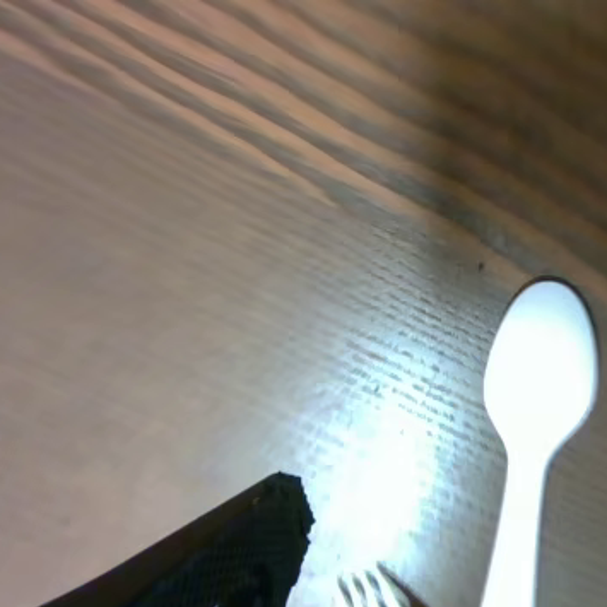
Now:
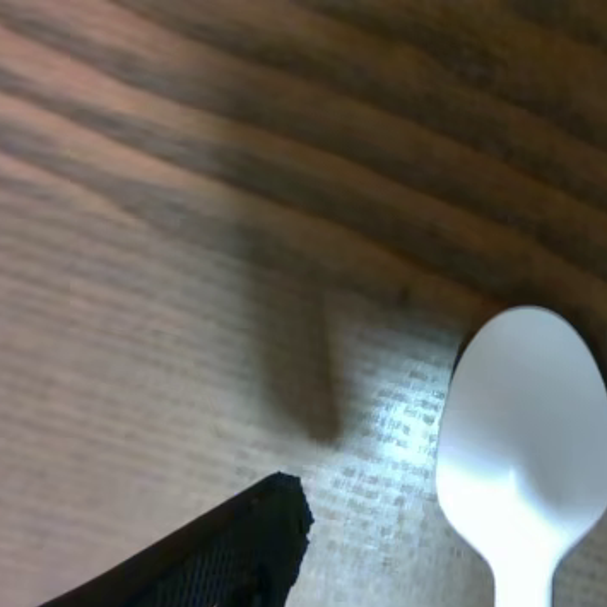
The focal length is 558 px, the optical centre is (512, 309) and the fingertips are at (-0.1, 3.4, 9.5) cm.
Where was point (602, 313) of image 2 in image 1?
[595, 291]
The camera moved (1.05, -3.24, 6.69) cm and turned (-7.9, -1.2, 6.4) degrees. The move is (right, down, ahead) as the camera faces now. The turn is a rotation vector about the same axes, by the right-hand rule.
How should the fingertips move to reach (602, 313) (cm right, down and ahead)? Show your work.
Match in image 1: (595, 291)
Lens distortion: small
Without the rotation = (595, 291) rotated by (7.9, 1.2, -6.4) degrees = (601, 203)
Parallax in y = 203 - 313 = -110 px
Pixels from centre = 203 - 309 = -106 px
Depth = (focal length · move down - pixels from centre · move ahead) / parallax = (558 · (-3.24) - (-106) · 6.69) / (-110) = (-1807.92 - (-709.14)) / (-110) = -1098.78 / (-110) = 10.0 cm
Right of the camera = (x - centre x) · depth / focal length = (602 - 512) · 10.0 / 558 = 1.6 cm
Down from the camera = (y - centre y) · depth / focal length = (313 - 309) · 10.0 / 558 = 0.1 cm
Offset = (right, down, depth) - fingertips = (1.6, 0.1, 10.0) - (-0.1, 3.4, 9.5) = (1.7, -3.3, 0.5) cm
If I closed now, would that point be between the fingertips? no
